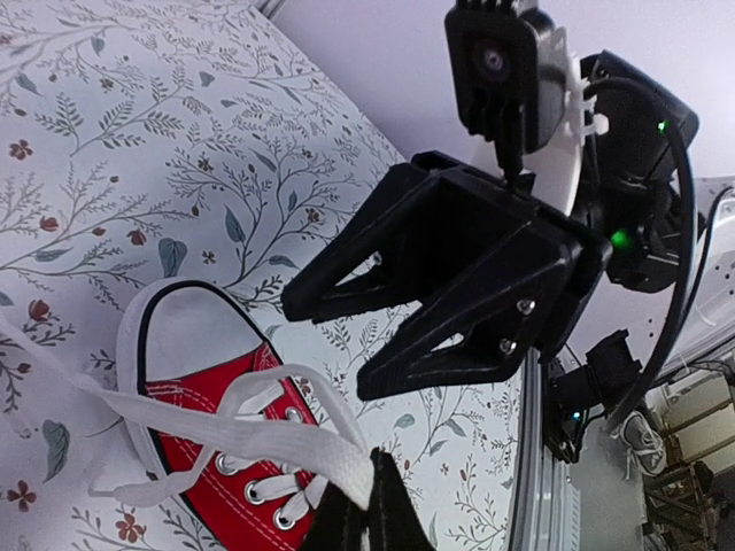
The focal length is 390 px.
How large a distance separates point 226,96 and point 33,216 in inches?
9.46

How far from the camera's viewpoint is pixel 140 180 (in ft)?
0.75

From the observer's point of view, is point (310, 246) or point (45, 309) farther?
point (310, 246)

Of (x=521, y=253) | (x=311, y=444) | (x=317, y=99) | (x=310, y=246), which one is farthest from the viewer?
(x=317, y=99)

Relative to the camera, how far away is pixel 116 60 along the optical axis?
26.2cm

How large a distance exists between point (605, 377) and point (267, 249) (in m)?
0.44

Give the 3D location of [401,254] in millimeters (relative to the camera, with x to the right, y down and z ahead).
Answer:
(16, -7, 164)

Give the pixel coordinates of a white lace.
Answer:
(275,431)

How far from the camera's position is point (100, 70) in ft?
0.80

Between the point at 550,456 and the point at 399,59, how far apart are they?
61.6 cm

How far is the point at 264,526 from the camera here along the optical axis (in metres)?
0.12

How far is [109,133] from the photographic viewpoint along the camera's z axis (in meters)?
0.23

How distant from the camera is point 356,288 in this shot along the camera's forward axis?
0.16 m

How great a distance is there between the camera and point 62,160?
189 millimetres

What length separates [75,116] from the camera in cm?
20.9

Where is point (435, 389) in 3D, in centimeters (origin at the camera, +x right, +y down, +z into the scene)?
(6.3, 10.5, 33.0)

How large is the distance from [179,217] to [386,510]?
8.98 inches

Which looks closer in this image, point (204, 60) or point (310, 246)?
point (310, 246)
